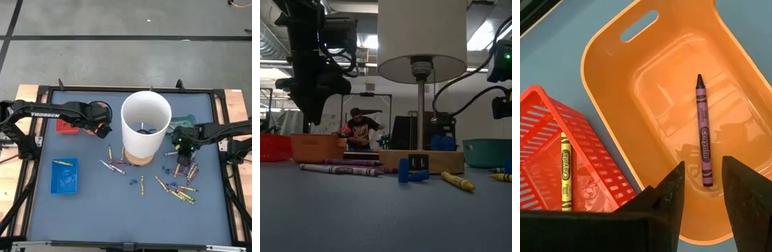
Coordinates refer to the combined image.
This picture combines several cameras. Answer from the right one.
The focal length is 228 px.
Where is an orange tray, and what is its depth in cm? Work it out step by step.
Location: (758, 91)
Endpoints: (630, 169), (757, 69)
Size in the image = sqrt((757 - 630)^2 + (169 - 69)^2) = 162 px
Real size ≈ 10.5 cm
Depth = focal length * real size / size in the image = 228 * 10.5 / 162 = 14.8 cm
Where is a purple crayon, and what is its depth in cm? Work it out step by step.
Location: (700, 133)
Endpoints: (699, 74), (708, 186)
Size in the image = sqrt((708 - 699)^2 + (186 - 74)^2) = 112 px
Real size ≈ 9.4 cm
Depth = focal length * real size / size in the image = 228 * 9.4 / 112 = 19.1 cm
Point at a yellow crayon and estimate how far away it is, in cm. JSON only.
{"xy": [563, 168], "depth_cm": 21.9}
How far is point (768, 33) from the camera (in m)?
0.188
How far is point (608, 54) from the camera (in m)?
0.172
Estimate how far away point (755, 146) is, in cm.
18.3
